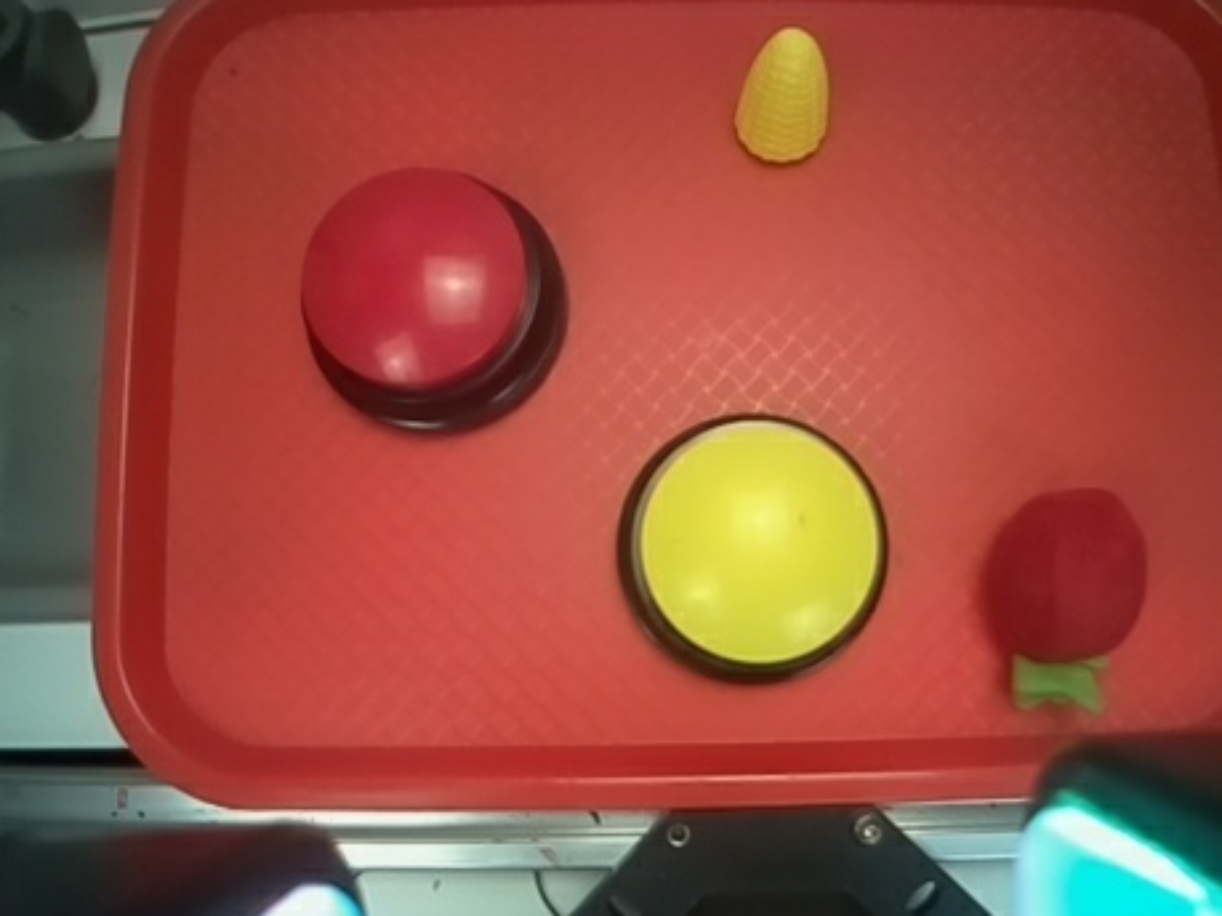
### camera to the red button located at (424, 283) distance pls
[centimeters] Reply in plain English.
The red button located at (424, 283) sits 25.8cm from the camera.

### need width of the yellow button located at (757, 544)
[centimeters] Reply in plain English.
In reality, the yellow button located at (757, 544) is 8.0cm wide.

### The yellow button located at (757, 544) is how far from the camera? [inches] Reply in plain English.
From where the picture was taken, the yellow button located at (757, 544) is about 10.2in away.

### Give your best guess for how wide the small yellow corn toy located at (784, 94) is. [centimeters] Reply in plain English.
For the small yellow corn toy located at (784, 94), the width is 2.9cm.

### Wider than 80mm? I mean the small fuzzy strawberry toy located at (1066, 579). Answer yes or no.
no

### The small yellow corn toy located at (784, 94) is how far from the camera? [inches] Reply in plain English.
The camera sees the small yellow corn toy located at (784, 94) at a depth of 10.8in.

